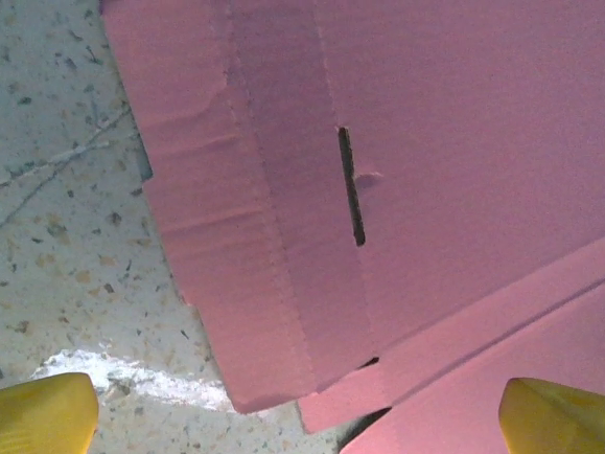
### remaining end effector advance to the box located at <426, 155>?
81 millimeters.

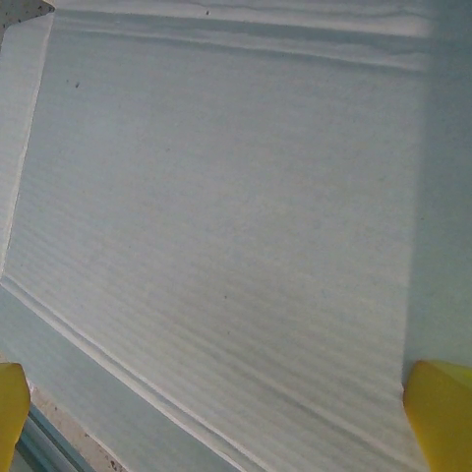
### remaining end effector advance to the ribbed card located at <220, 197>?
47 millimeters.

